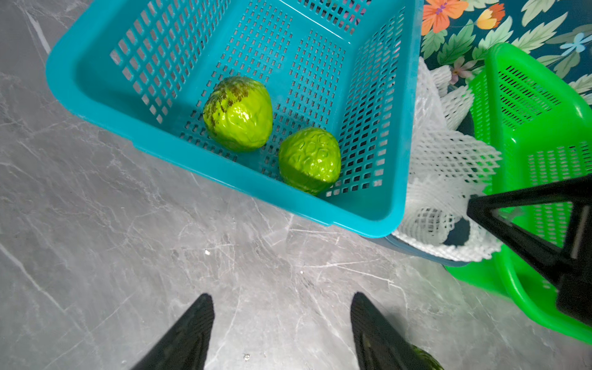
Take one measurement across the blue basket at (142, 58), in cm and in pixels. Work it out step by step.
True size ~ 26.7 cm
Edge pixels: (54, 93), (412, 119)
Apparent size = sqrt((412 - 54)**2 + (119 - 93)**2) = 359 px
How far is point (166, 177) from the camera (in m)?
0.224
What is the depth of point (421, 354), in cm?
24.8
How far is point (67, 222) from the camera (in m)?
0.190
